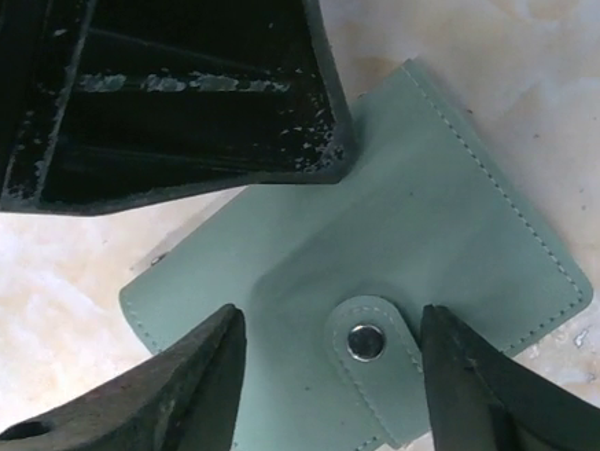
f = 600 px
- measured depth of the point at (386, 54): 6.1 inches
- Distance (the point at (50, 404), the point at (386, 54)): 6.0 inches
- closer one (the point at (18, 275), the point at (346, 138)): The point at (346, 138)
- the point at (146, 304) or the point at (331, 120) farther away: The point at (146, 304)
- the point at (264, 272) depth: 6.1 inches
